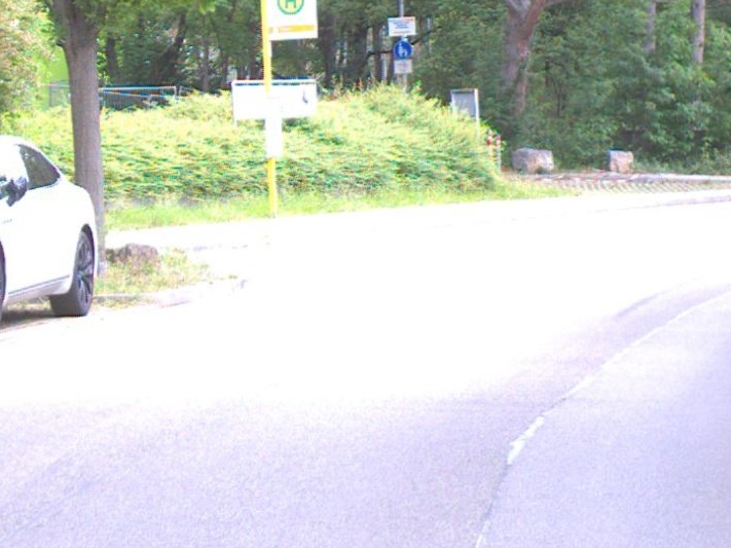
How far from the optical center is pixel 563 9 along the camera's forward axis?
76.1m

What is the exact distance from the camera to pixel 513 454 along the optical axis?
1655 centimetres

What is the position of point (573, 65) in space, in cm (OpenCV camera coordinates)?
(468, -468, 7959)

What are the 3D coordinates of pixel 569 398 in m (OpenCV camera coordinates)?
(1.15, 0.69, 19.99)

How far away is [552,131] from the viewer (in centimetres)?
7656

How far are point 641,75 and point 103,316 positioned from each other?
52151 mm

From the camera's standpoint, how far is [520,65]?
251 feet

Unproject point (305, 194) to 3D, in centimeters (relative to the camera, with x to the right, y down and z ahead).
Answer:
(-86, -112, 5061)

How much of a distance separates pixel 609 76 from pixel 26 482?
64128 millimetres

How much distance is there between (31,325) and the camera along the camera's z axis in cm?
2507

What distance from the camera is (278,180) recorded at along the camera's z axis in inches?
2065

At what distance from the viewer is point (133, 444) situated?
16.9 m

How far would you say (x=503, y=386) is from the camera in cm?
2098

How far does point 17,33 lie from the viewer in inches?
1470

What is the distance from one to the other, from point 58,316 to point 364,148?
29.4 metres
